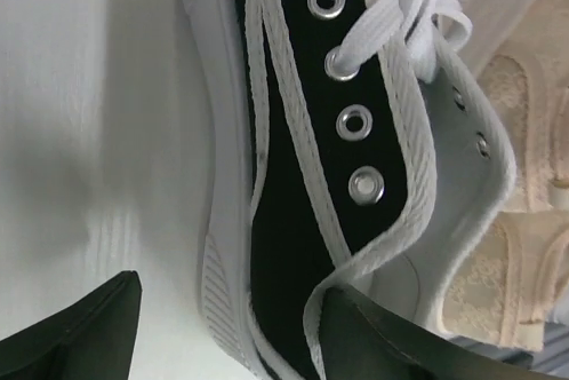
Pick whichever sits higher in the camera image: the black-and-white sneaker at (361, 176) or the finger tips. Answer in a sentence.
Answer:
The black-and-white sneaker at (361, 176) is higher in the camera image.
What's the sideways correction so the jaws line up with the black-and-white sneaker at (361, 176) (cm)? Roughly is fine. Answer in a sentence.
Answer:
Taken left-right from the claw, the black-and-white sneaker at (361, 176) is located 3 centimeters right.
